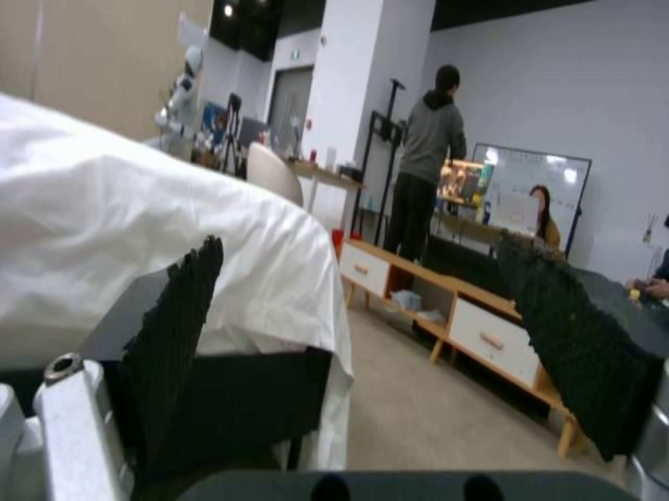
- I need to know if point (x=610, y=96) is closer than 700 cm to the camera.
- yes
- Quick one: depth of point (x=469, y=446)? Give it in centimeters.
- 126.5 cm
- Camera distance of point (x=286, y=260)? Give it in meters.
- 0.590 m
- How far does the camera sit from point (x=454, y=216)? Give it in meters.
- 3.119 m
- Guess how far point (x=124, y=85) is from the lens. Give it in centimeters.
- 314.0 cm
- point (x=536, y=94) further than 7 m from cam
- no
